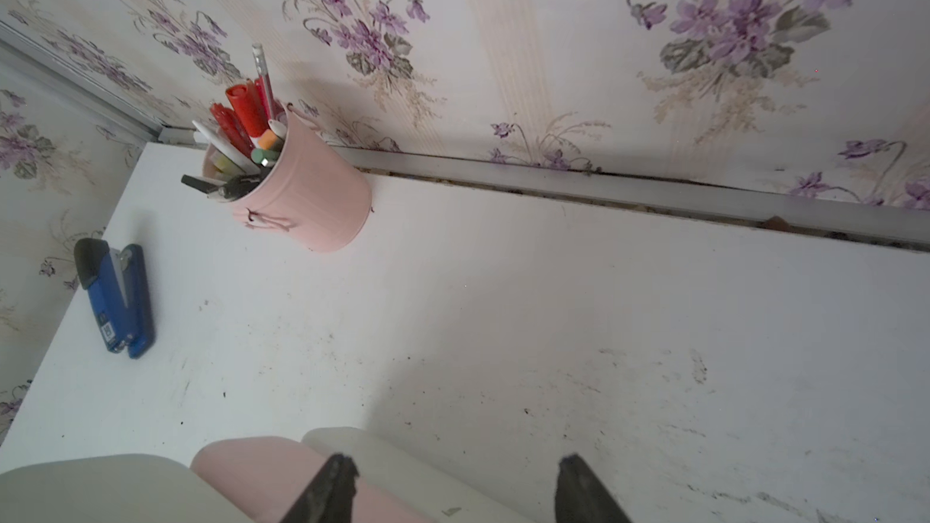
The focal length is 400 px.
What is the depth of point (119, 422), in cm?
44.8
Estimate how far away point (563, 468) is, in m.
0.096
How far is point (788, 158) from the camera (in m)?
0.263
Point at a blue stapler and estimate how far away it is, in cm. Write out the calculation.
Location: (109, 270)
Edges: (107, 243), (122, 349)
Span in the image = √((122 − 107)² + (349 − 243)²) = 107 px
Real span ≈ 13.3 cm
Depth = focal length × real span ÷ span in the image = 400 × 13.3 ÷ 107 = 49.7 cm
